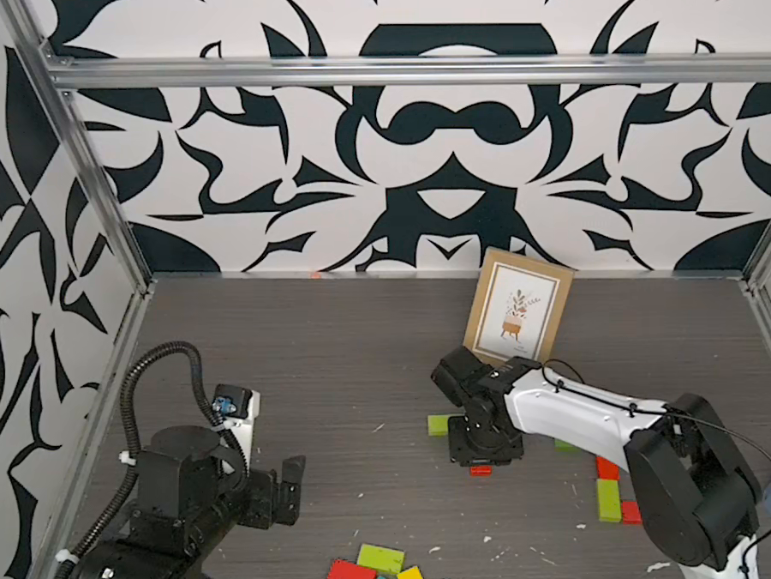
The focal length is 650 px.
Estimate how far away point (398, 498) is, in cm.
95.6
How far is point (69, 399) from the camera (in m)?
1.034
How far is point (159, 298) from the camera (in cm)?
121.9
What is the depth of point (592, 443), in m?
0.622
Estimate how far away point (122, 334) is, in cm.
120.9
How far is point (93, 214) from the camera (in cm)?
111.8
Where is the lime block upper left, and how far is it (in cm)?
(392, 560), 88.0 cm
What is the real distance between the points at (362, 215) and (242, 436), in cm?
61.5
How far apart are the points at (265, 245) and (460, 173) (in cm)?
39.0
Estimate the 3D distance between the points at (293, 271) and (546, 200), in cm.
49.6
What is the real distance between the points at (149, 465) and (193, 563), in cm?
8.7
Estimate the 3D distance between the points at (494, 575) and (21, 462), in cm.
68.3
